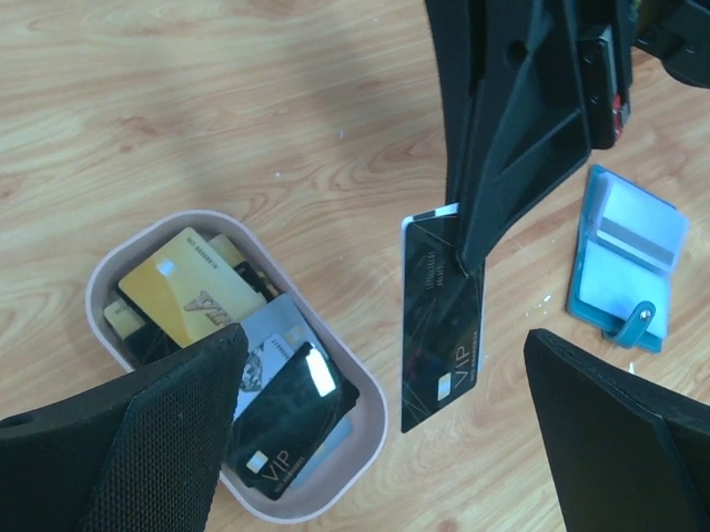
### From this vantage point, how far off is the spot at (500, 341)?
0.375 m

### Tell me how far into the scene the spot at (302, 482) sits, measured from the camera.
0.302 m

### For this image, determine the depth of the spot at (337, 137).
0.386 m

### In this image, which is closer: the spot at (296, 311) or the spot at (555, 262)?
the spot at (296, 311)

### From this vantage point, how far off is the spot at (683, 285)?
0.447 m

